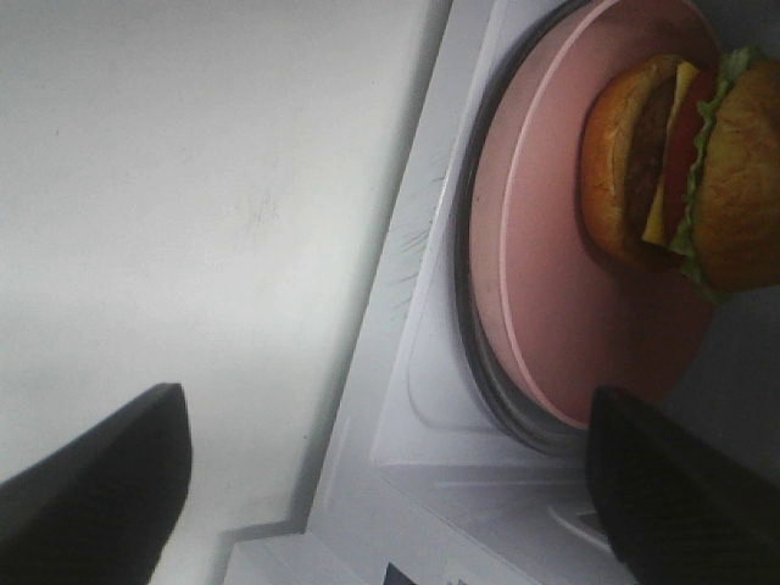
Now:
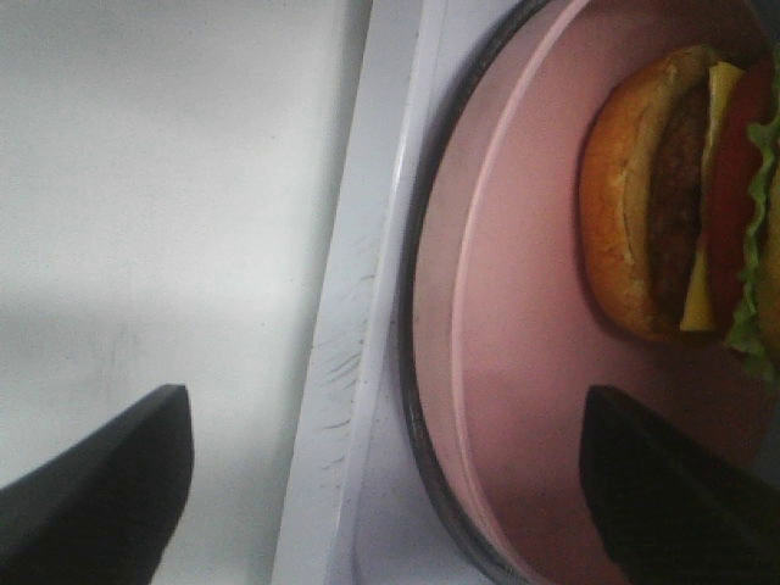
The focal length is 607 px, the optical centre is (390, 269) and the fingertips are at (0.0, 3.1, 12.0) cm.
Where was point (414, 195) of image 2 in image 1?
[476, 127]
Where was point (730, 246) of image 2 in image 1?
[679, 181]
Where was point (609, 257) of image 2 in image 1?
[599, 190]
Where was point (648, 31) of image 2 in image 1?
[640, 39]
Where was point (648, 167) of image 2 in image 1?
[631, 128]
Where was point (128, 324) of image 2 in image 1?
[271, 194]
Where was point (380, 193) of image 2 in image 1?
[452, 121]
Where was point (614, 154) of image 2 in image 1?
[610, 117]
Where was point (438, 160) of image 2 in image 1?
[493, 104]
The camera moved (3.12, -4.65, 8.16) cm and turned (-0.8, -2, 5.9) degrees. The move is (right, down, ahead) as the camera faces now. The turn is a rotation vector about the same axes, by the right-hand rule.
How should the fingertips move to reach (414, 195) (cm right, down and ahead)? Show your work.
Same point in image 1: (476, 127)
Lens distortion: small
With the camera's turn undone = (476, 127) rotated by (0.8, 2, -5.9) degrees = (482, 108)
Disparity in y = 108 - 195 = -87 px
Pixels from centre = 108 - 269 = -161 px
Depth = (focal length * move down - pixels from centre * move ahead) / disparity = (607 * (-4.65) - (-161) * 8.16) / (-87) = (-2822.55 - (-1313.76)) / (-87) = -1508.79 / (-87) = 17.3 cm
Right of the camera = (x - centre x) * depth / focal length = (414 - 390) * 17.3 / 607 = 0.7 cm
Down from the camera = (y - centre y) * depth / focal length = (195 - 269) * 17.3 / 607 = -2.1 cm
Offset = (right, down, depth) - fingertips = (0.7, -2.1, 17.3) - (0.0, 3.1, 12.0) = (0.7, -5.2, 5.3) cm
Between the fingers? no
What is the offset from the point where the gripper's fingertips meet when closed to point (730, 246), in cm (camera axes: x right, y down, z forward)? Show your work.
Same point in image 1: (679, 181)
Lens distortion: small
With the camera's turn undone = (679, 181) rotated by (0.8, 2, -5.9) degrees = (695, 140)
Disparity in y = 140 - 246 = -106 px
Pixels from centre = 140 - 269 = -129 px
Depth = (focal length * move down - pixels from centre * move ahead) / disparity = (607 * (-4.65) - (-129) * 8.16) / (-106) = (-2822.55 - (-1052.64)) / (-106) = -1769.91 / (-106) = 16.7 cm
Right of the camera ≈ 9.2 cm
Down from the camera ≈ -0.6 cm
Offset = (right, down, depth) - fingertips = (9.2, -0.6, 16.7) - (0.0, 3.1, 12.0) = (9.2, -3.7, 4.7) cm
Between the fingers? no
